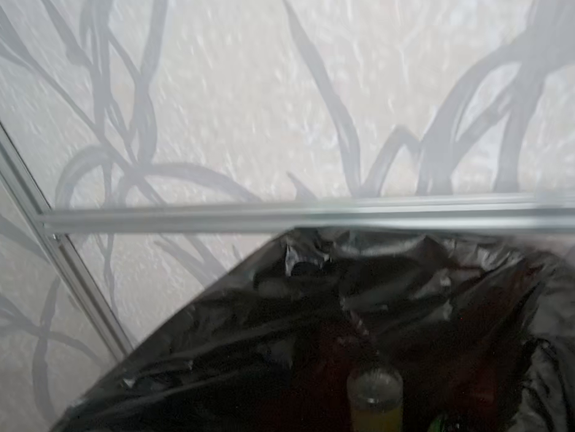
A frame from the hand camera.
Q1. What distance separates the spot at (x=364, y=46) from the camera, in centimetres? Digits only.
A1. 40.3

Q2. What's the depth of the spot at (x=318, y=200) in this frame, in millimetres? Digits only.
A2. 503

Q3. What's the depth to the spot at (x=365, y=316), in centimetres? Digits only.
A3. 43.9

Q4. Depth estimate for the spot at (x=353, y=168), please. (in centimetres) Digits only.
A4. 46.6

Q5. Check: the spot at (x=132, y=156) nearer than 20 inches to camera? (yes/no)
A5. no

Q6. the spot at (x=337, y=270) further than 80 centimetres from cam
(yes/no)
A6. no

